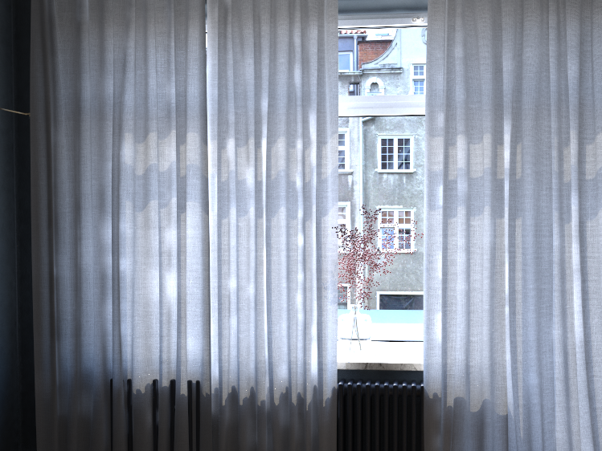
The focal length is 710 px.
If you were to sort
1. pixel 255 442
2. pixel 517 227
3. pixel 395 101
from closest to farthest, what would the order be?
pixel 517 227 → pixel 255 442 → pixel 395 101

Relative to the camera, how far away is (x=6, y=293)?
12.8ft

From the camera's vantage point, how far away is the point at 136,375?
3.70 meters

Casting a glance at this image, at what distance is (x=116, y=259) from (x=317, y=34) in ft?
5.02

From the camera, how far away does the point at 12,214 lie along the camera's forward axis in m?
4.00

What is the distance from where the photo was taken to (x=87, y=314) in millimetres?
3796

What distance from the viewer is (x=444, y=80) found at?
3460mm

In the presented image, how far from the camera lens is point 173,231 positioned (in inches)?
148

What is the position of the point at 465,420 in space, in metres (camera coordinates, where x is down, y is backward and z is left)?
(0.97, -3.43, -0.81)

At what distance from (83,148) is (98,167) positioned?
15 centimetres

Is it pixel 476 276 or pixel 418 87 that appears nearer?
pixel 476 276

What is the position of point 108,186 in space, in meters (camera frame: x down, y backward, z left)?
(-0.20, -3.79, 1.00)

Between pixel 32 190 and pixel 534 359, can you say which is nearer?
pixel 534 359

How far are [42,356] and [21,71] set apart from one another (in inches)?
61.3

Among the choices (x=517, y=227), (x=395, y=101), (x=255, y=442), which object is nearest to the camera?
(x=517, y=227)

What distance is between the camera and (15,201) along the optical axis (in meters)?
4.03

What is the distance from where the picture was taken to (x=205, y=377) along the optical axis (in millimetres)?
3638

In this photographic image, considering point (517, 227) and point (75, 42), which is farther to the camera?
point (75, 42)

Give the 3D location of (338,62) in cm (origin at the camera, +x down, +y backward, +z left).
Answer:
(-89, -397, -21)

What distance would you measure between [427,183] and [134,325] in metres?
1.66

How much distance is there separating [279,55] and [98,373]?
6.16ft

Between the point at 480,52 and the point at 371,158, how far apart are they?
0.82 meters

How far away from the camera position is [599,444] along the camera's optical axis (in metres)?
3.25
